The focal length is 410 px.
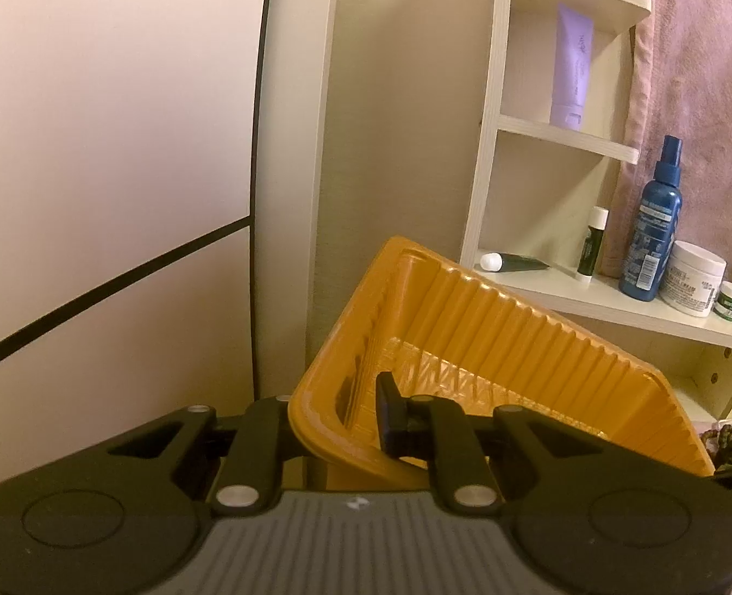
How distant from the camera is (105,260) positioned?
0.721 feet

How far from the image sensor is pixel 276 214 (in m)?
0.407

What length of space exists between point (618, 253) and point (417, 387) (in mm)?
266

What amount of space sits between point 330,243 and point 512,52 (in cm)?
28.2

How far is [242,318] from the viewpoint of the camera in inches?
17.05

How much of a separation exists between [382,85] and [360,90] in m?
0.023

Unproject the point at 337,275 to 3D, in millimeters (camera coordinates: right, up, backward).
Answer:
(-33, 25, -462)

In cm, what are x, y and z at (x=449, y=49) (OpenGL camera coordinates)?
(8.2, 23.8, -33.3)

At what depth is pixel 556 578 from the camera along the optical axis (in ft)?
0.134

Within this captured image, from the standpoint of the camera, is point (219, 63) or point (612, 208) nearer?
point (219, 63)

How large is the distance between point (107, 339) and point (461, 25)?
1.328 ft

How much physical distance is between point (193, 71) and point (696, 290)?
18.83 inches

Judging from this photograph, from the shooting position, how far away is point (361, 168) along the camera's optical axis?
0.403m

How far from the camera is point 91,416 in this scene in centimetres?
22.1

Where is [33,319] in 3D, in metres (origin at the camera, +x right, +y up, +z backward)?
(-0.183, -0.014, -0.168)

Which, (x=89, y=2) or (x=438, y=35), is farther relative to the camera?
(x=438, y=35)

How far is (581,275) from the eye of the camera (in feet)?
1.136

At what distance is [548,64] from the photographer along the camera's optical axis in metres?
0.317

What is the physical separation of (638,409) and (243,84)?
44.7 centimetres

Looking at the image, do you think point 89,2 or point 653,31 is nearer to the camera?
point 89,2

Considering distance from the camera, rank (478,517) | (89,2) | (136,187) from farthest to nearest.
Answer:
(136,187) > (89,2) > (478,517)

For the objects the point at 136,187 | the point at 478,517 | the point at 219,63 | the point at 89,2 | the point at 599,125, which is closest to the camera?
the point at 478,517

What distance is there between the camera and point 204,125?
28.8 centimetres
